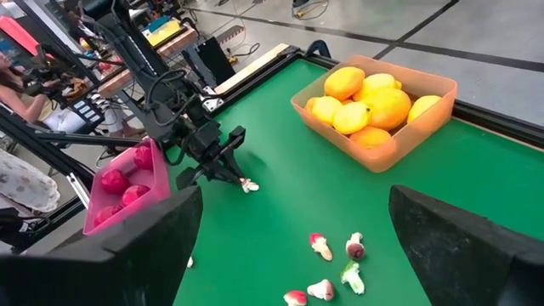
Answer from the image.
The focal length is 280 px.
Operator: If this photo were flipped upside down, would the round red toy fruit located at (137, 190) appear below the yellow oval fruit located at (344, 81)?
Robot: No.
Operator: After turning the printed photo 180 degrees, which side of the yellow oval fruit located at (344, 81) is the round red toy fruit located at (137, 190) on, right or left?
Robot: Right.
Operator: For someone facing the camera, would it be right to tell them the round red toy fruit located at (137, 190) is on their left compared to the yellow oval fruit located at (344, 81)?
Robot: No.
